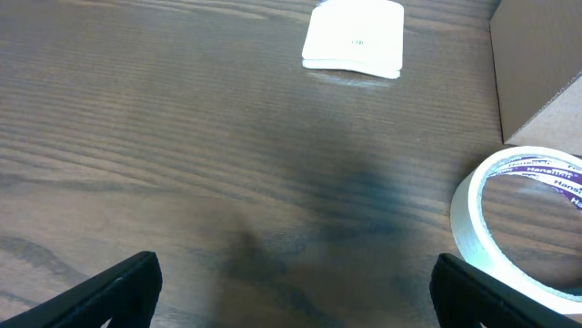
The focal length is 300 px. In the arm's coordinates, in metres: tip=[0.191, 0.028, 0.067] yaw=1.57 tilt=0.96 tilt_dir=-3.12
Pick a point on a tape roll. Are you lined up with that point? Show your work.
Tape roll: at (550, 167)
Going straight down, the gripper lands at: (295, 293)
Offset right in the image: about 0.155 m
Offset up in the image: about 0.069 m
Image right, in the arm's axes = (cos(yaw), sin(yaw)) = (cos(1.57), sin(1.57)) = (0.001, 1.000)
Image up, in the arm's axes = (-sin(yaw), cos(yaw)) = (-1.000, 0.001)
Move = offset right * image right + offset up * image up = 0.155 * (0.001, 1.000) + 0.069 * (-1.000, 0.001) = (-0.069, 0.155) m
New position = tip + move = (0.191, 0.028) + (-0.069, 0.155) = (0.122, 0.183) m
Distance to move = sqrt((-0.069)^2 + 0.155^2) = 0.170 m
Lined up (within 0.02 m)? 0.170 >= 0.02, so no
